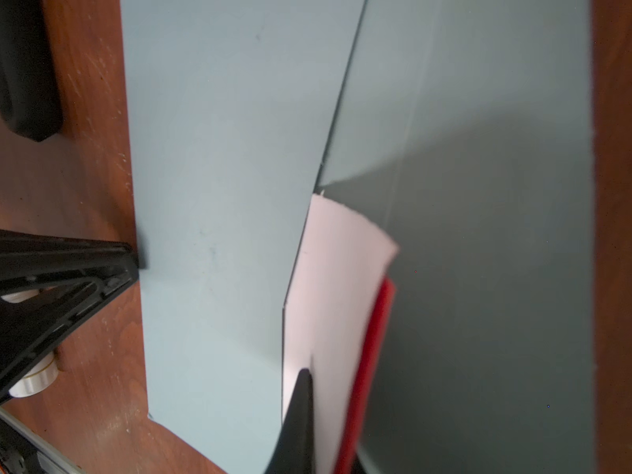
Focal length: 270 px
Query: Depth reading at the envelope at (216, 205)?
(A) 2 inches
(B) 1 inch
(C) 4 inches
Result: C
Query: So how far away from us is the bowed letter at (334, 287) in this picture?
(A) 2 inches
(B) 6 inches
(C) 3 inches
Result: C
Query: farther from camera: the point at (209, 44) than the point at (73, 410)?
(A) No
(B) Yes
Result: A
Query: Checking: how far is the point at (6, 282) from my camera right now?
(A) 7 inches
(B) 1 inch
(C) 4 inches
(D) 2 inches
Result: C
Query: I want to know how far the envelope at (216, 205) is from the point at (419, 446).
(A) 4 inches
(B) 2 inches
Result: A
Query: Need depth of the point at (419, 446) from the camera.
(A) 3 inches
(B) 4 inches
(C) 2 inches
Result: B
